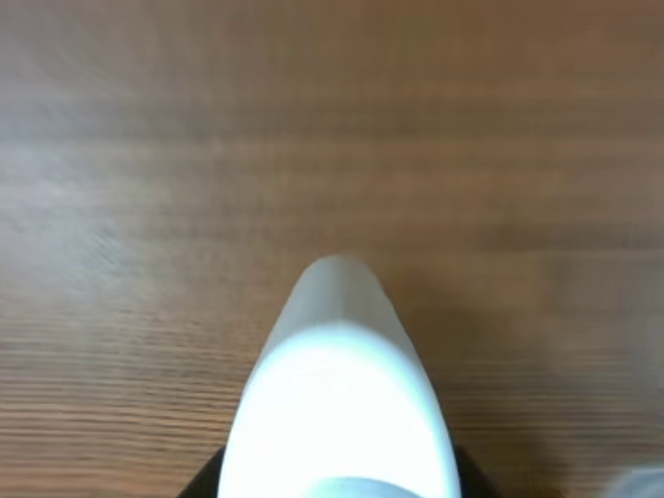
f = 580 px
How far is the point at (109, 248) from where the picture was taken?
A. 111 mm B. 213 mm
B
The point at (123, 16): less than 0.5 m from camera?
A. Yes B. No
A
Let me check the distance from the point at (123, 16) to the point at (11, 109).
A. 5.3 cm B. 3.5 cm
A
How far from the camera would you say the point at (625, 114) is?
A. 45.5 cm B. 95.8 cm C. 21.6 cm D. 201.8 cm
C
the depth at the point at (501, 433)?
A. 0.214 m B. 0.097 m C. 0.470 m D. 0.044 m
A
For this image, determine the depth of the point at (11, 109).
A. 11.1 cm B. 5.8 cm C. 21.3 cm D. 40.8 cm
C
